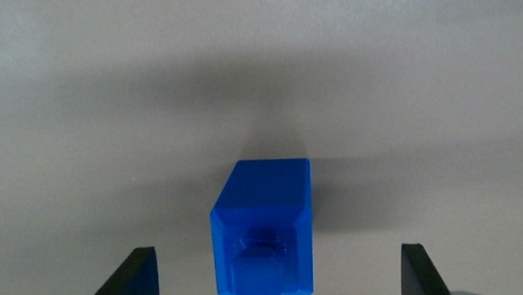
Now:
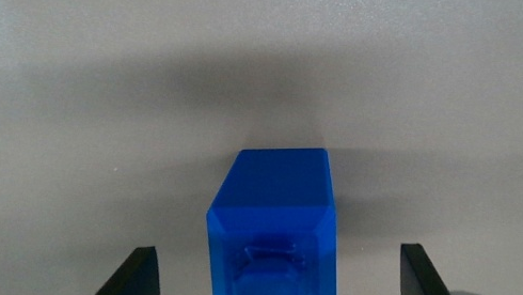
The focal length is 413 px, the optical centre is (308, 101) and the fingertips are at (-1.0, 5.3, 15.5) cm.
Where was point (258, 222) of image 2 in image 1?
[250, 220]
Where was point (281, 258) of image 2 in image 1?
[267, 246]
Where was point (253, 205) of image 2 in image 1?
[246, 206]
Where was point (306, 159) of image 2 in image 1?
[292, 167]
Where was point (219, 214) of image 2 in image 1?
[220, 213]
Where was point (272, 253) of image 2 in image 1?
[261, 243]
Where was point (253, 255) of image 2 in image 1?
[246, 245]
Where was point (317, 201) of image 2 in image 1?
[297, 201]
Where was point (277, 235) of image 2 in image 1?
[265, 229]
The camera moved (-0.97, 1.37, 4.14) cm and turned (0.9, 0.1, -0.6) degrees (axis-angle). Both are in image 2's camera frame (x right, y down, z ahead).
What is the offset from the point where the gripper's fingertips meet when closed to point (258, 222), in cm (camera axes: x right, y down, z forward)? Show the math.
In image 1: (250, 220)
Lens distortion: small
Corrected for the turn = (250, 220) rotated by (-0.9, -0.1, 0.6) degrees = (248, 226)
Shift in x = 248 - 258 = -10 px
Pixels from centre = 248 - 308 = -60 px
Depth = (focal length * move right - pixels from centre * move ahead) / shift = (413 * (-0.97) - (-60) * 4.14) / (-10) = (-400.61 - (-248.4)) / (-10) = -152.21 / (-10) = 15.2 cm
Right of the camera = (x - centre x) * depth / focal length = (258 - 308) * 15.2 / 413 = -1.8 cm
Down from the camera = (y - centre y) * depth / focal length = (222 - 101) * 15.2 / 413 = 4.5 cm
Offset = (right, down, depth) - fingertips = (-1.8, 4.5, 15.2) - (-1.0, 5.3, 15.5) = (-0.8, -0.8, -0.3) cm
Would closing now pinch that exact spot? yes
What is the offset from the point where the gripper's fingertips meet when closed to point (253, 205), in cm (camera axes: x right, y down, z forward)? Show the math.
In image 1: (246, 206)
Lens distortion: small
Corrected for the turn = (246, 206) rotated by (-0.9, -0.1, 0.6) degrees = (244, 212)
Shift in x = 244 - 253 = -9 px, too small to triangulate
Depth by eye ≈ 15.0 cm
Right of the camera = (x - centre x) * depth / focal length = (253 - 308) * 15.0 / 413 = -2.0 cm
Down from the camera = (y - centre y) * depth / focal length = (205 - 101) * 15.0 / 413 = 3.8 cm
Offset = (right, down, depth) - fingertips = (-2.0, 3.8, 15.0) - (-1.0, 5.3, 15.5) = (-1.0, -1.5, -0.5) cm
Would closing now pinch that exact spot? maybe
